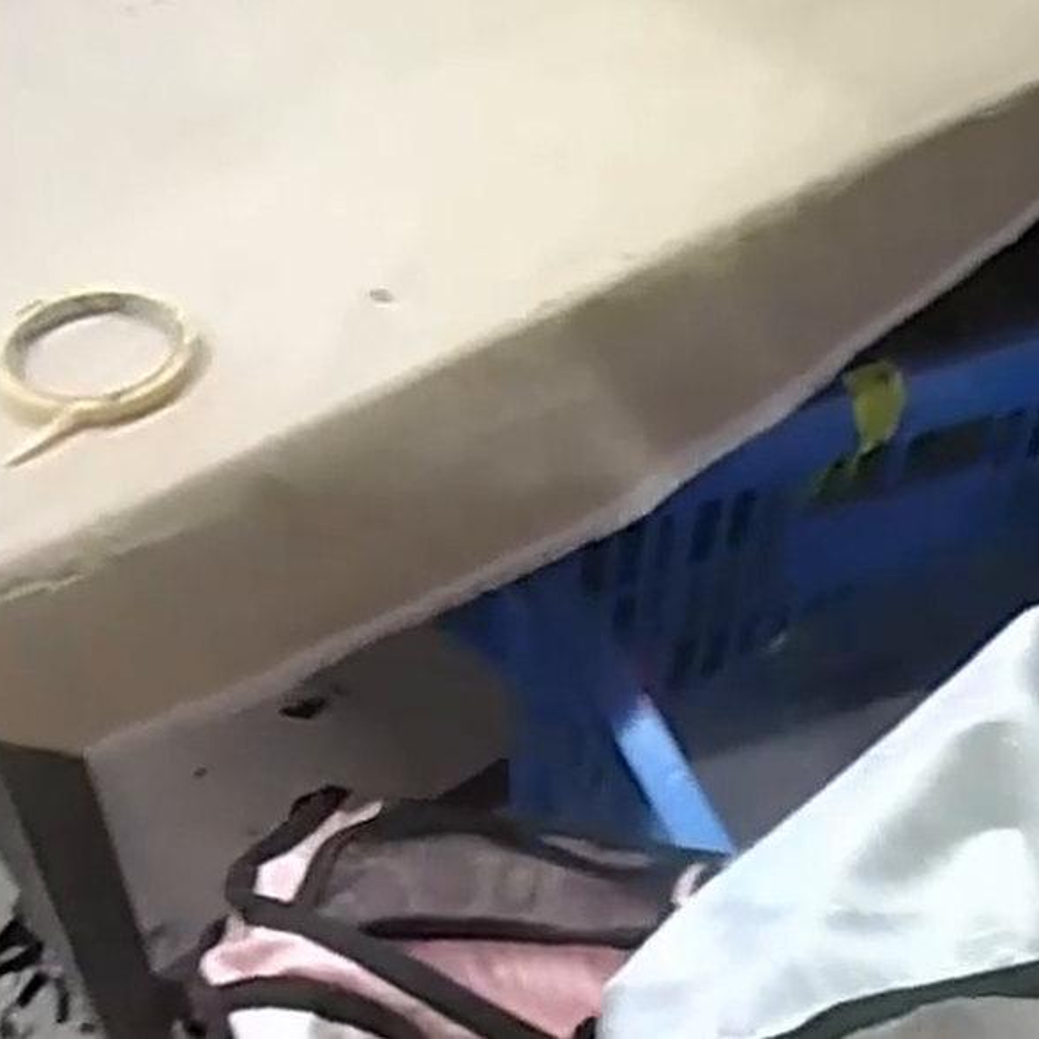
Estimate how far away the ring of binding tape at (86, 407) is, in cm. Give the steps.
Edges: (0, 394), (191, 323)
True size ≈ 9.3 cm
Size in pixels = √((191 − 0)² + (394 − 323)²) = 204 px
Focal length ≈ 1400 px
Distance = focal length × true size / size in pixels = 1400 × 9.3 / 204 = 63.8 cm
